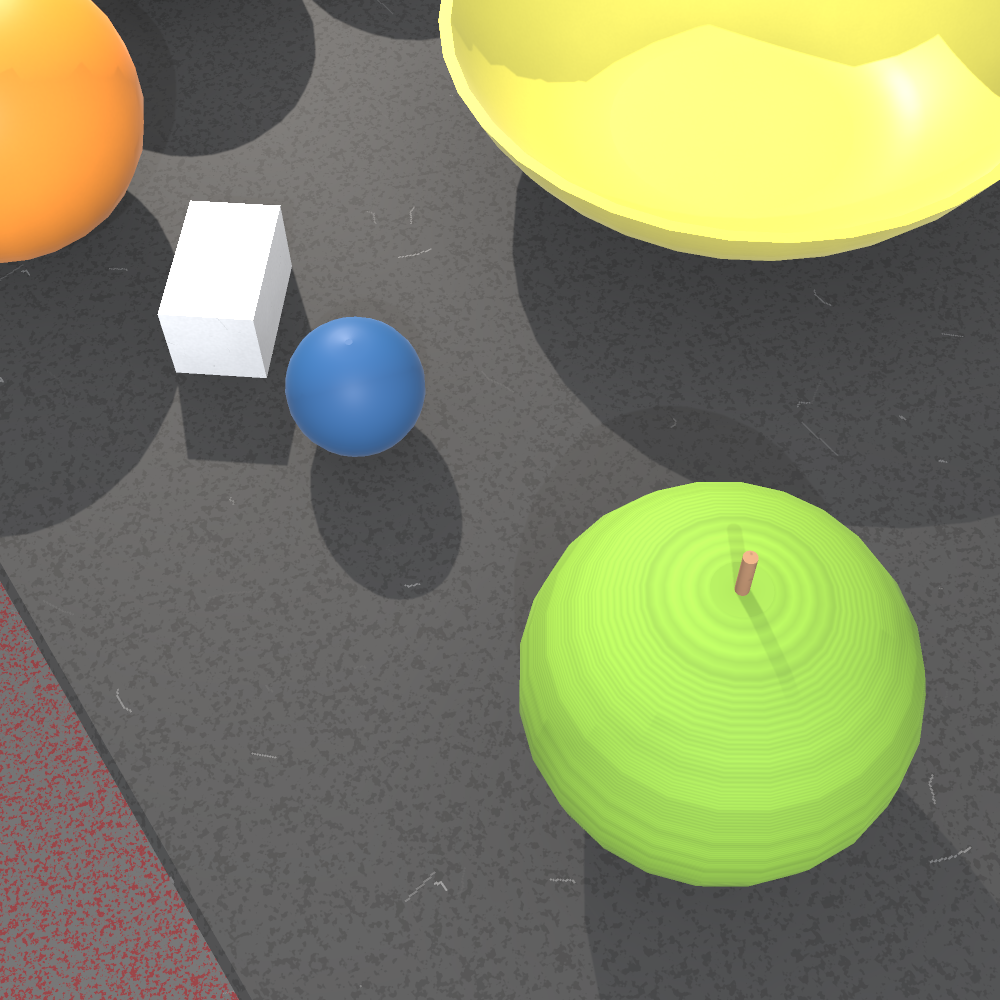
Q1. Find which of the ball located at (355,386) and the bowl located at (739,113) lies farther from the camera.
a. the bowl
b. the ball
A1. a

Q2. Find which of the block located at (226,289) and the surface at (259,935) lies farther from the camera.
a. the block located at (226,289)
b. the surface at (259,935)
A2. a

Q3. Find which of the surface at (885,557) and the surface at (310,159) lies farther from the camera.
a. the surface at (310,159)
b. the surface at (885,557)
A3. a

Q4. Find which of the surface at (76,22) and the surface at (191,998) lies farther from the camera.
a. the surface at (191,998)
b. the surface at (76,22)
A4. a

Q5. Where along the depth axis is the surface at (682,376), counting from the camera?
a. 34 cm
b. 20 cm
c. 12 cm
A5. a

